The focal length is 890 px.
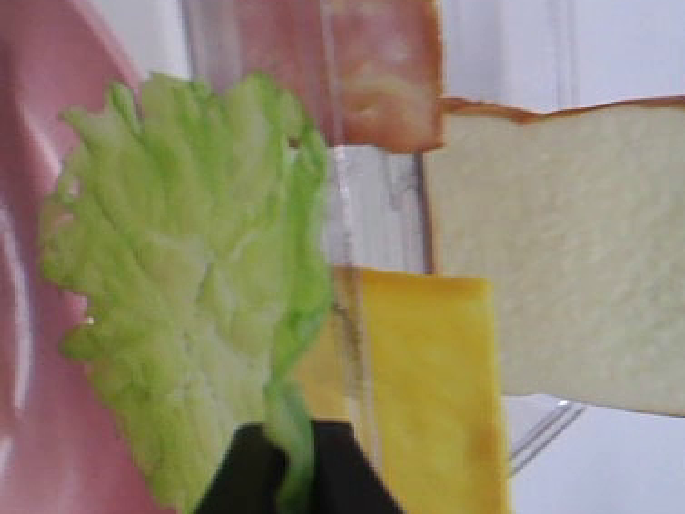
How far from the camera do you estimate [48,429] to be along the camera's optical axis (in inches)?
7.93

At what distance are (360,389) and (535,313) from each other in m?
0.11

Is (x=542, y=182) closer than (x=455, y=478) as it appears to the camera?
No

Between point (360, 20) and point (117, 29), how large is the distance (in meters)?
0.07

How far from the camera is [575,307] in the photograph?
1.002 feet

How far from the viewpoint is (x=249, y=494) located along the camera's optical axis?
0.10 metres

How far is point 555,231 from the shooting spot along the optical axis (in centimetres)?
30.2

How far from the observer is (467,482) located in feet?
0.72

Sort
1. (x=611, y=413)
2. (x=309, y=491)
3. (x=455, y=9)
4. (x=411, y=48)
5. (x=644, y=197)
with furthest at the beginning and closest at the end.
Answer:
(x=611, y=413), (x=455, y=9), (x=644, y=197), (x=411, y=48), (x=309, y=491)

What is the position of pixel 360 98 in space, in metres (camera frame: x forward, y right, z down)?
(0.202, 0.004, -0.036)

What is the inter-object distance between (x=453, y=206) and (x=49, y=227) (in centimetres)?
18.4

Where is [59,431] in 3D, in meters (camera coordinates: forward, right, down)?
(0.203, -0.065, 0.040)

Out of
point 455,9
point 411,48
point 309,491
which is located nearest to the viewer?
point 309,491

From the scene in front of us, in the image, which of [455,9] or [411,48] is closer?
[411,48]

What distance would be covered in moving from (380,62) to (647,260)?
0.451 ft

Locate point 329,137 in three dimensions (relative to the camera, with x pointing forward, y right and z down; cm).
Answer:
(21.0, -0.3, -2.8)

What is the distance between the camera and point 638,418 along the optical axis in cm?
54.1

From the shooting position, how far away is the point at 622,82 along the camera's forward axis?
474mm

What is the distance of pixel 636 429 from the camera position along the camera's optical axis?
0.54 meters

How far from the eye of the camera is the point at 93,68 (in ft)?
0.59

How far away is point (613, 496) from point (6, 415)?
40.9 cm

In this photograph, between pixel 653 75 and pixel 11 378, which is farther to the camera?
pixel 653 75

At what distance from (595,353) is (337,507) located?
23.0 cm
